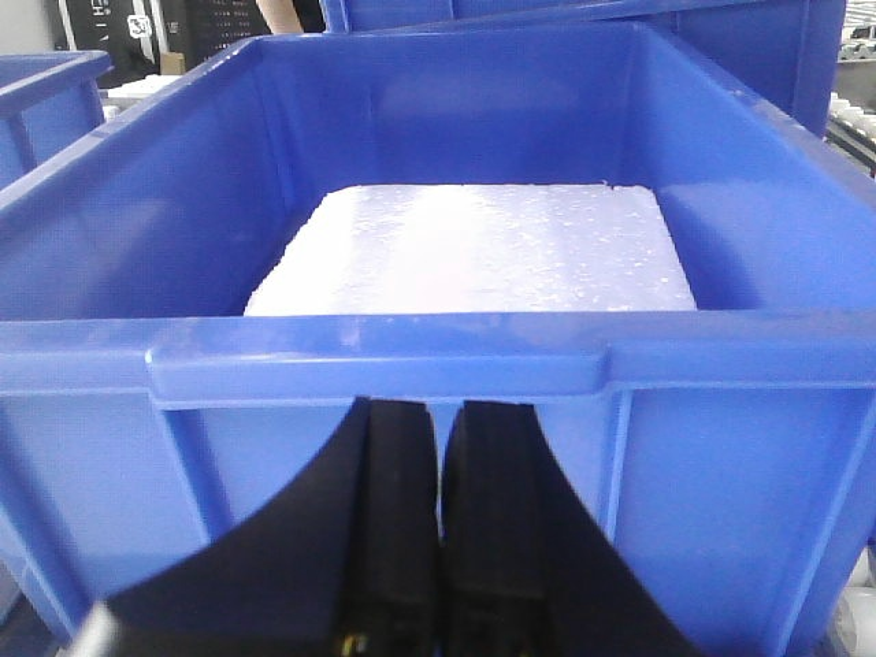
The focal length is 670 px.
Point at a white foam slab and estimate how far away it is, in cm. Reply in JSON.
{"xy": [472, 248], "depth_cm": 42.1}
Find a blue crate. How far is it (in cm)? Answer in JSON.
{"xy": [412, 370], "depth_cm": 16.8}
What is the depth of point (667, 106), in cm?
46.5
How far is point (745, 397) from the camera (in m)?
0.195
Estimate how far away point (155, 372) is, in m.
0.181
